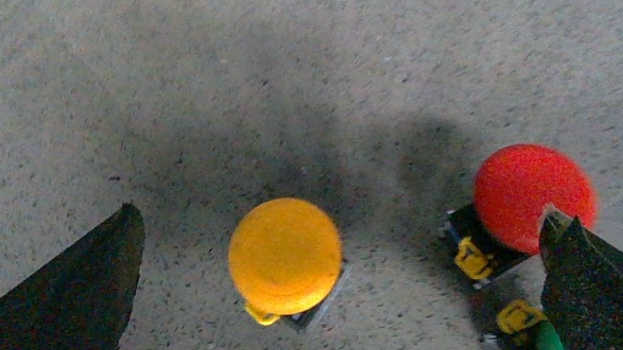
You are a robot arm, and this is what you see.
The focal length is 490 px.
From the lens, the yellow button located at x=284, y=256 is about 6.0 inches away.
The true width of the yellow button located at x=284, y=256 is 1.4 inches.
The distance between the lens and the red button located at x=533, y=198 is 6.5 inches.
